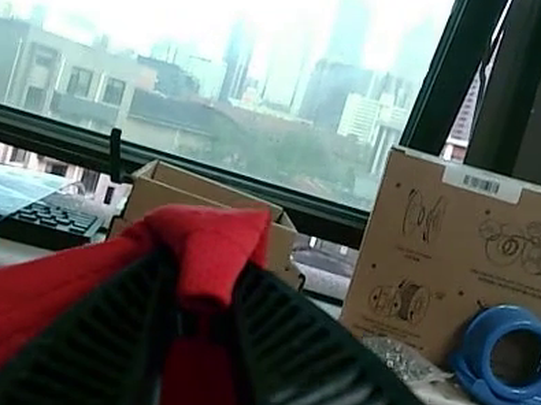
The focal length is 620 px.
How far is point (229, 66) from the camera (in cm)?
83.8
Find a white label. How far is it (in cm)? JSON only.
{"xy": [497, 188], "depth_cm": 55.4}
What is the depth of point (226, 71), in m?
0.840
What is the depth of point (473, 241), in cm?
55.9
